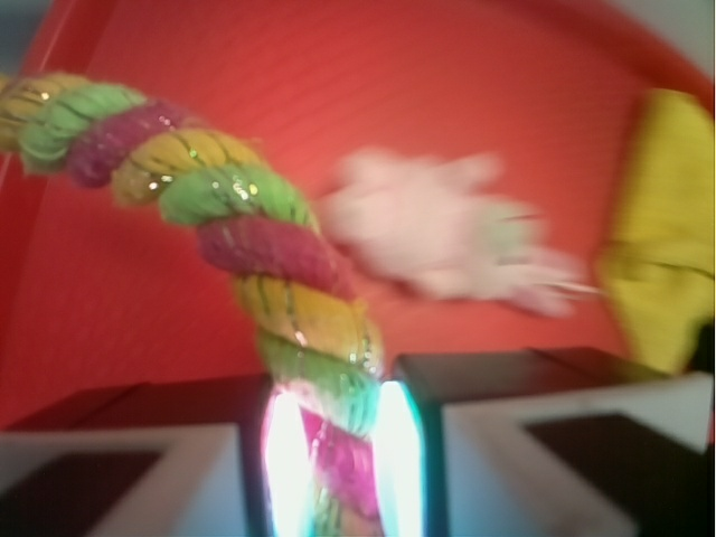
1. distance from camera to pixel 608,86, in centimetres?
15.9 cm
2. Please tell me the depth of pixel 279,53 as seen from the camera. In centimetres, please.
14.1 cm
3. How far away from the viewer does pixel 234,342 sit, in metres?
0.139 m
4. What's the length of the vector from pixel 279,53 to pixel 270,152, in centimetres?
4.0 cm
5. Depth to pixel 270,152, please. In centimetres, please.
14.1 cm
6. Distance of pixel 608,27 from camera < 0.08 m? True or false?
false
